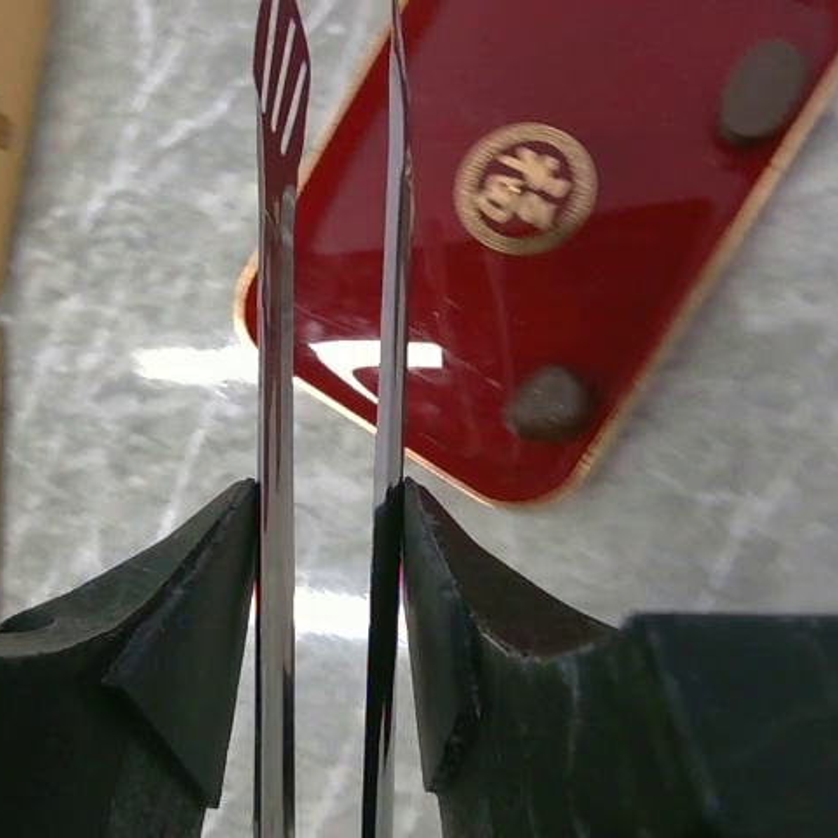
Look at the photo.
1. Would shoving the red tray seen at 608,82 rightward bring it closer to the middle of the picture?
no
2. Would taping a card over the right half of the image leave the red tray seen at 608,82 mostly uncovered?
no
